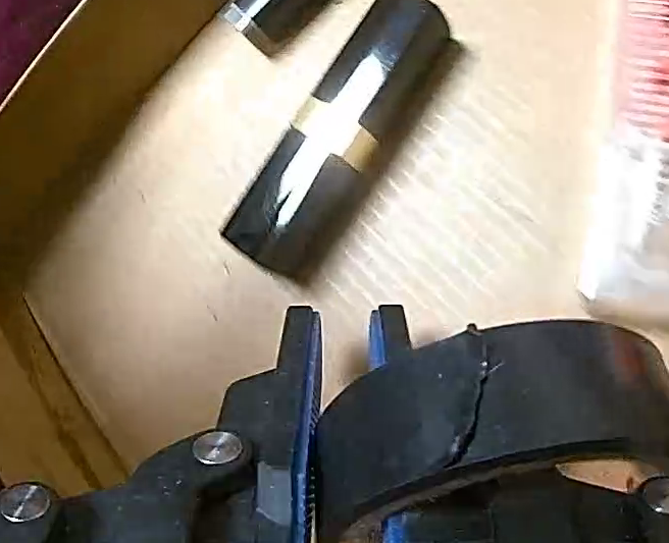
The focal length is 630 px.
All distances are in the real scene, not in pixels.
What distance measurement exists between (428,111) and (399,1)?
26 millimetres

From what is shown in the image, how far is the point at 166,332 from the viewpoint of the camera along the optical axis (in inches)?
6.27

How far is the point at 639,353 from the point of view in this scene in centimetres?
8.4

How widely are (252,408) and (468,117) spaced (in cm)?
8.0

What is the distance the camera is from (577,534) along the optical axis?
6.7 cm

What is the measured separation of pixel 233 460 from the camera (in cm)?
8.4

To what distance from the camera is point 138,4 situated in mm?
155

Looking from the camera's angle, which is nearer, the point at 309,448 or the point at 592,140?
the point at 309,448

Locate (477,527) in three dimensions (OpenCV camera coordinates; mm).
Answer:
(18, 34, 77)

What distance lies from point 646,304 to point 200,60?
0.433 ft

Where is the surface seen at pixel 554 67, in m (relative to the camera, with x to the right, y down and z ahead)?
(0.050, -0.044, 0.130)

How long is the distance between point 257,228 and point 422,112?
1.82 inches

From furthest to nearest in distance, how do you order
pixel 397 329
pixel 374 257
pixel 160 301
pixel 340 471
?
pixel 160 301 > pixel 374 257 > pixel 397 329 > pixel 340 471

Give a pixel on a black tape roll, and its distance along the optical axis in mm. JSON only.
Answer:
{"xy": [524, 401], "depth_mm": 76}

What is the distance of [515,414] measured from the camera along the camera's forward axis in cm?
7.5

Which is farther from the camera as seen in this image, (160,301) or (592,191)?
(160,301)

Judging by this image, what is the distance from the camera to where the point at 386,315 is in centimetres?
12.2

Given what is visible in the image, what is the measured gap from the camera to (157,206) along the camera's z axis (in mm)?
166
